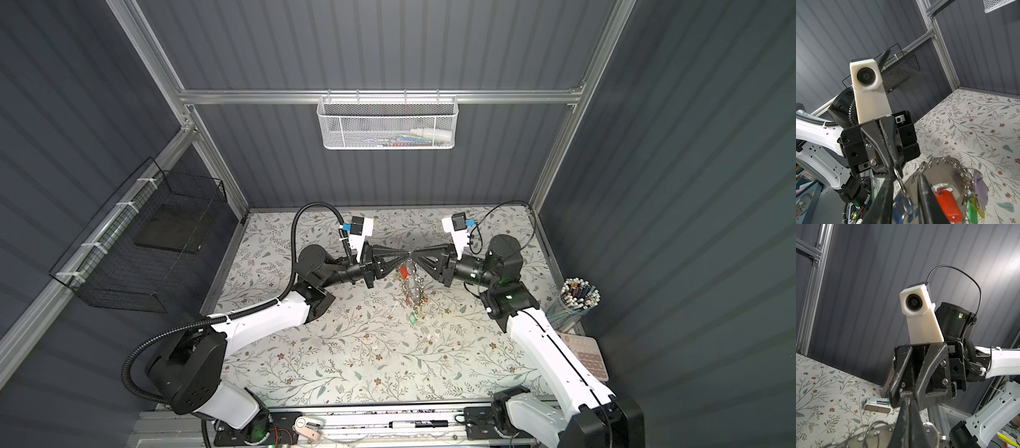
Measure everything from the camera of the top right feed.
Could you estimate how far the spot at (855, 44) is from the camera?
Close to 64.7 cm.
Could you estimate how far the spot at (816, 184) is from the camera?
Close to 78.7 cm.
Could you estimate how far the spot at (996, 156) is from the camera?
Close to 40.5 cm.
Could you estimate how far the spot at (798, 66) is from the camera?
Close to 59.3 cm.
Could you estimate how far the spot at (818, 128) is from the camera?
Close to 32.1 cm.
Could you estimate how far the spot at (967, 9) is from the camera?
Close to 52.8 cm.
